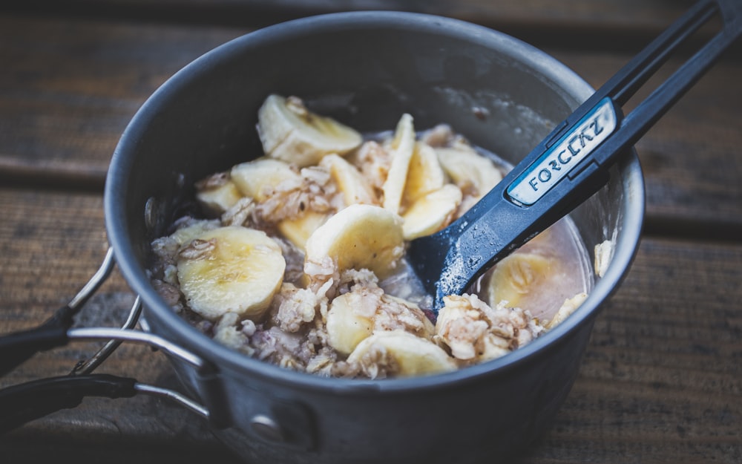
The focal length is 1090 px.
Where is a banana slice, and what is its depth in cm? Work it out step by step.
Position in the image: (230, 272)
Opposite edges: (179, 279), (285, 263)
Apparent size = sqrt((285 - 179)**2 + (279 - 263)**2) = 107 px
Physical size ~ 2.9 cm
Depth = focal length * physical size / apparent size = 1090 * 2.9 / 107 = 29.5 cm
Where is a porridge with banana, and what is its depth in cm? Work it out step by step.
Position in the image: (349, 252)
Opposite edges: (156, 240), (589, 279)
Apparent size = sqrt((589 - 156)**2 + (279 - 240)**2) = 435 px
Physical size ~ 12.2 cm
Depth = focal length * physical size / apparent size = 1090 * 12.2 / 435 = 30.6 cm
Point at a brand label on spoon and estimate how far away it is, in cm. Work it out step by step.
Position in the image: (565, 154)
Opposite edges: (516, 200), (614, 108)
Apparent size = sqrt((614 - 516)**2 + (200 - 108)**2) = 134 px
Physical size ~ 3.5 cm
Depth = focal length * physical size / apparent size = 1090 * 3.5 / 134 = 28.5 cm
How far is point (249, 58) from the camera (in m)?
0.324
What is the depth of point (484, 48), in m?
0.330
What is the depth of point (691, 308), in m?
0.339
